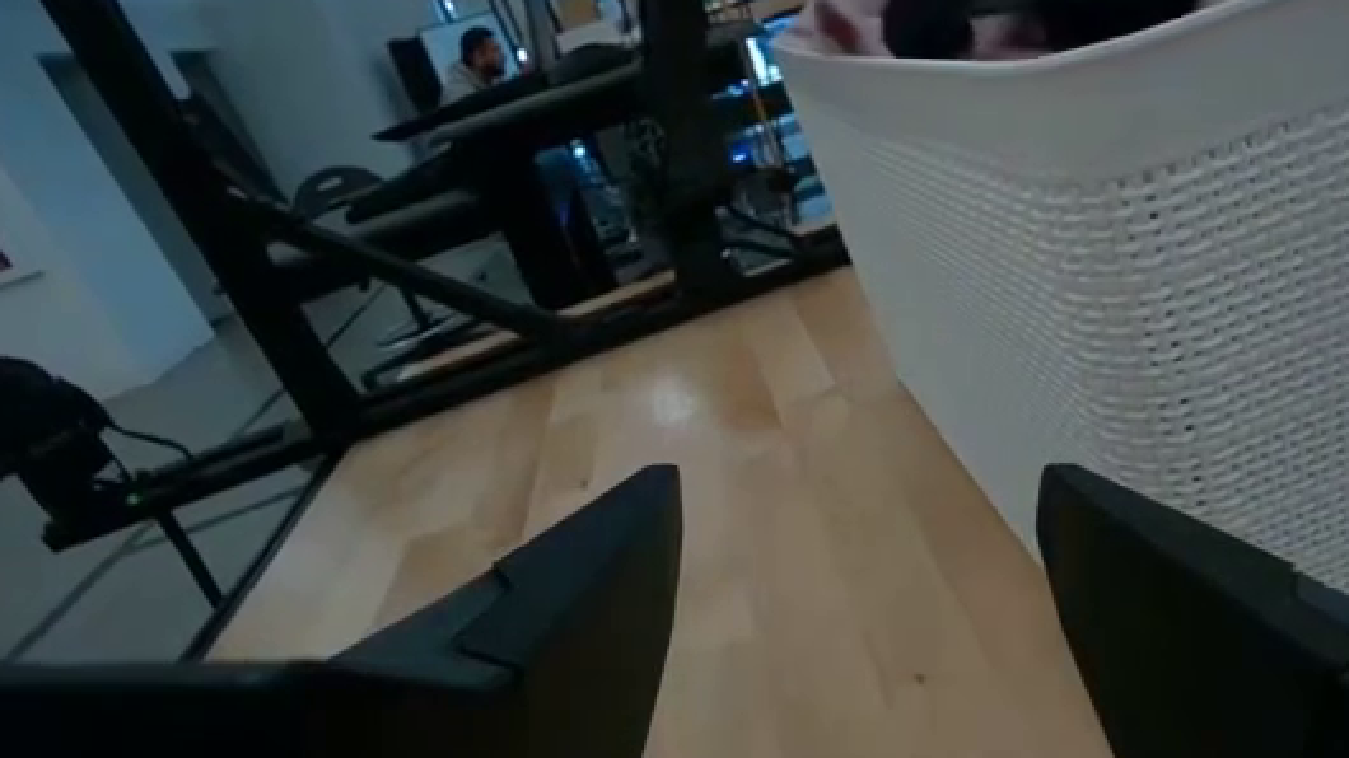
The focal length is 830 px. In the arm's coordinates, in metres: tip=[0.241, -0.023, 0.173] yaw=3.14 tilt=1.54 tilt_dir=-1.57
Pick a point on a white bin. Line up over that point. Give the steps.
White bin: at (1217, 227)
Where the gripper would land: below the image
Error right in the image ≈ 0.081 m
Error up in the image ≈ 0.072 m
Image right, in the arm's axes = (cos(yaw), sin(yaw)) = (cos(3.14), sin(3.14)) = (-1.000, 0.002)
Image up, in the arm's axes = (-sin(yaw), cos(yaw)) = (-0.002, -1.000)
Move = error right × image right + error up × image up = 0.081 × (-1.000, 0.002) + 0.072 × (-0.002, -1.000) = (-0.081, -0.072) m
New position = tip + move = (0.241, -0.023) + (-0.081, -0.072) = (0.160, -0.095) m
Length of the move = √((-0.081)² + (-0.072)²) = 0.108 m
Already lined up (within 0.02 m)? 0.108 ≥ 0.02, so no
